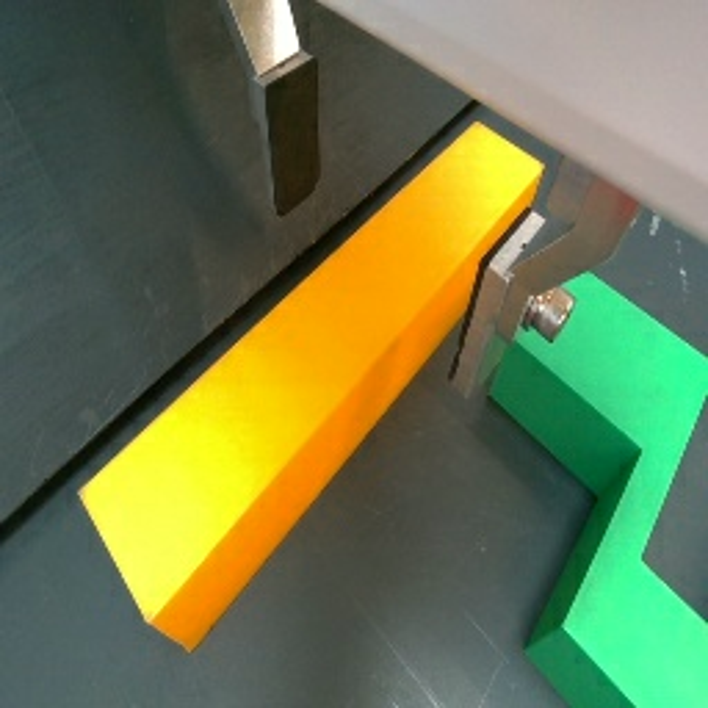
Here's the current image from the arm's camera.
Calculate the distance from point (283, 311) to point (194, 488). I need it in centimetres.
5.4
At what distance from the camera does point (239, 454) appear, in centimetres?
12.7
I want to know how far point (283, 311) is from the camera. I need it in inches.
6.0
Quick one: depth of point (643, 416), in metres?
0.143
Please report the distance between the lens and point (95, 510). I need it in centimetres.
11.9
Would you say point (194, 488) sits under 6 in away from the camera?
Yes
